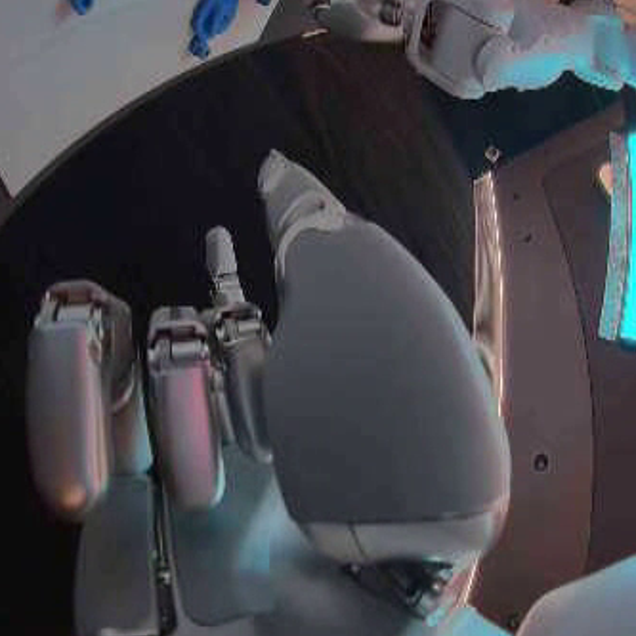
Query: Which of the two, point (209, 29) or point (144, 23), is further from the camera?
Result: point (209, 29)
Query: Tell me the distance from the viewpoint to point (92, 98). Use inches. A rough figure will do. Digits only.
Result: 6
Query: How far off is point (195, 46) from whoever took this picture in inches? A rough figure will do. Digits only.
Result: 8
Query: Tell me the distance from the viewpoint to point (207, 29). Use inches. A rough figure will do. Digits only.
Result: 7
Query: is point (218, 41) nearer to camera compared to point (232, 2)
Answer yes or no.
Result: no
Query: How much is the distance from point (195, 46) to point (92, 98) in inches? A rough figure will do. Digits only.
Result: 5
